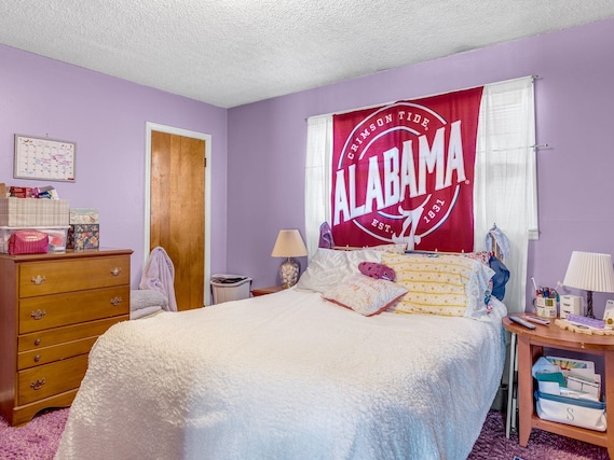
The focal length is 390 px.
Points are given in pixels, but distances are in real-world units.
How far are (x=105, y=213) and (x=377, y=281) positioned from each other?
2353 mm

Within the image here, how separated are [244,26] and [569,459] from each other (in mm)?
3074

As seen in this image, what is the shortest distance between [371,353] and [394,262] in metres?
1.19

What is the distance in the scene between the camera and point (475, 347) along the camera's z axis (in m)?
1.96

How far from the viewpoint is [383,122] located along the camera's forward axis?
3258mm

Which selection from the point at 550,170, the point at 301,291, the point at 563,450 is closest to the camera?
the point at 563,450

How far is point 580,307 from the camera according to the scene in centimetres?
240

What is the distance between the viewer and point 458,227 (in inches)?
115

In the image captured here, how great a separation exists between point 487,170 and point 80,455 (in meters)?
2.94

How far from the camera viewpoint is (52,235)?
269cm

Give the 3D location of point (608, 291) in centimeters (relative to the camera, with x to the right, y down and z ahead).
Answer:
(164, 34, 217)

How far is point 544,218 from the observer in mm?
2620

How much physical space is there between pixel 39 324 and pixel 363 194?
8.29 feet

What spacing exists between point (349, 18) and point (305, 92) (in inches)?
54.9

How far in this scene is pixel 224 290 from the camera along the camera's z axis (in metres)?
3.91

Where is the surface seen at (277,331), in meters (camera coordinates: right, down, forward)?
(-0.14, 0.50, 1.95)

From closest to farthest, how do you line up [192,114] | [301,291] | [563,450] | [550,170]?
[563,450], [550,170], [301,291], [192,114]

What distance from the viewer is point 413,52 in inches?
114

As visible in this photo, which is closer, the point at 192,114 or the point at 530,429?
the point at 530,429

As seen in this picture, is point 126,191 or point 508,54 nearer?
point 508,54

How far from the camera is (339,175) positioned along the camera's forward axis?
11.5 ft

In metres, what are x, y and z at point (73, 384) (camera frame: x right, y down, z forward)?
(-1.59, 1.06, 2.67)

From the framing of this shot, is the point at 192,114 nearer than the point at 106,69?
No
